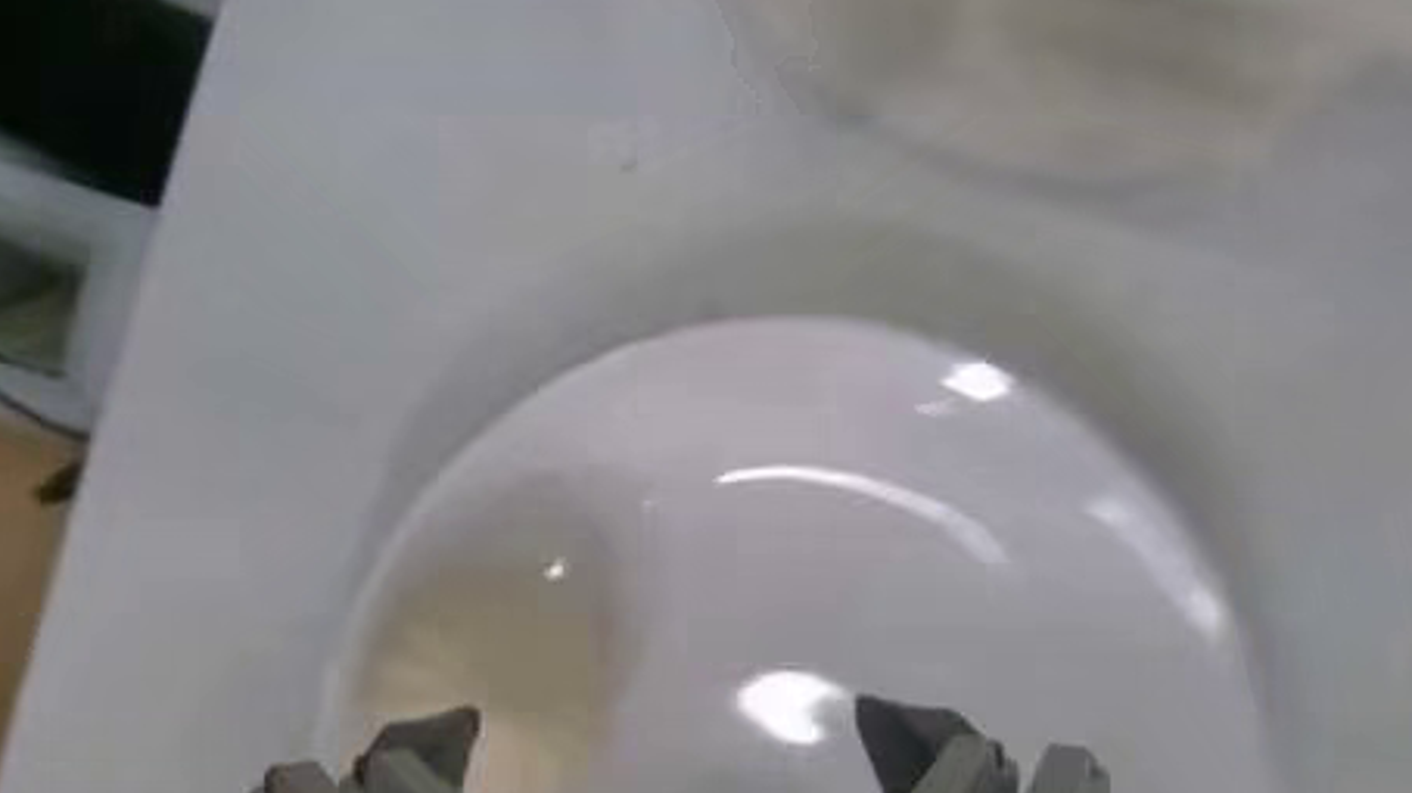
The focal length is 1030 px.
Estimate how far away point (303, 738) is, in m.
0.355
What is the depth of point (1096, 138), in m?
0.368
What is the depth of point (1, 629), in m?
1.084
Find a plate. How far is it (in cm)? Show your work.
Location: (950, 632)
Edge pixels: (408, 515), (1248, 672)
Size in the image = sqrt((1248 - 408)**2 + (672 - 515)**2) = 855 px
True size ~ 28.4 cm
Depth = focal length * true size / size in the image = 1030 * 28.4 / 855 = 34.2 cm
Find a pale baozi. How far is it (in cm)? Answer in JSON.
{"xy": [511, 617], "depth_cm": 34.5}
